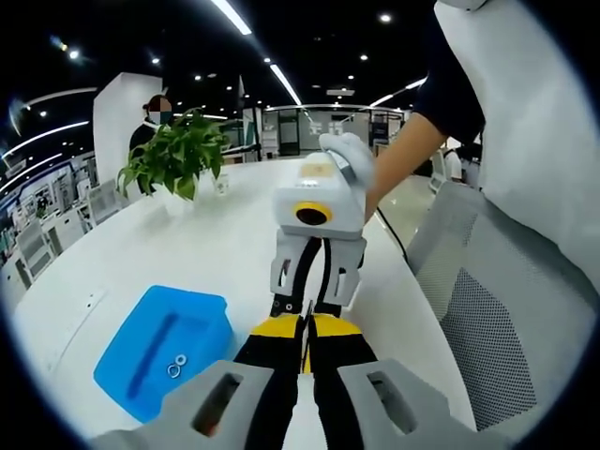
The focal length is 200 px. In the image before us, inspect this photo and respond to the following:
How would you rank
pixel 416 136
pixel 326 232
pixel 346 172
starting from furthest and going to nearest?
pixel 416 136 → pixel 326 232 → pixel 346 172

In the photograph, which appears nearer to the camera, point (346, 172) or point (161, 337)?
point (346, 172)

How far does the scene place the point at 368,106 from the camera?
509.0 cm

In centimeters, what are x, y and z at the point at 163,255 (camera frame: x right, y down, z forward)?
(-31.3, 6.6, 35.6)

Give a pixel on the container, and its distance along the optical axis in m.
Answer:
[163, 346], 0.164 m

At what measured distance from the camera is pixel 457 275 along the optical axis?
22.5 centimetres

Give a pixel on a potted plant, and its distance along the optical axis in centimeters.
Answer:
(177, 156), 41.6 centimeters

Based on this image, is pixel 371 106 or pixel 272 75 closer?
pixel 272 75

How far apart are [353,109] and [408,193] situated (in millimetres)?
3159

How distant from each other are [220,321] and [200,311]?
4.5 cm

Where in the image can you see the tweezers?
(306,330)

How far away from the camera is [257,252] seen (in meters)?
0.37

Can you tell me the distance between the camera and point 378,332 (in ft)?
0.65

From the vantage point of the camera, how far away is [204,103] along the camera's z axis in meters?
3.96

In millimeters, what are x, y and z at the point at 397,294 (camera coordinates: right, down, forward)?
(133, 98, 248)

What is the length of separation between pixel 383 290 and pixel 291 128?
5.55m

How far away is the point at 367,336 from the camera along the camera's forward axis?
0.638 feet

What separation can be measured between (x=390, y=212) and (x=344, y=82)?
3.96 meters

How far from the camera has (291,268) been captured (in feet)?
0.59

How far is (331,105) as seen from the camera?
16.084ft
